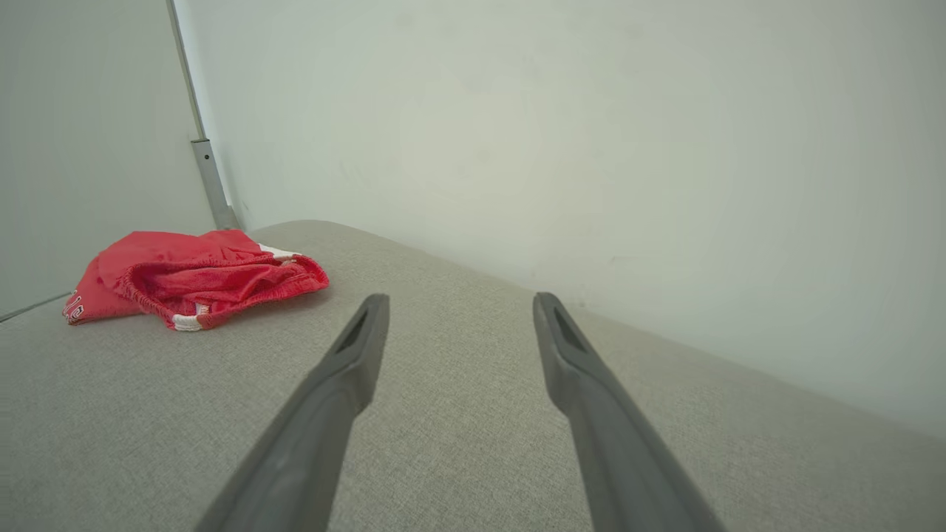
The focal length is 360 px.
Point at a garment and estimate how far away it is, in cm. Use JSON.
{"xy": [195, 277], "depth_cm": 31.4}
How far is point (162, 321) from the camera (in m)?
0.317
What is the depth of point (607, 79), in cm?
43.1
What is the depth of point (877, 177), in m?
0.333
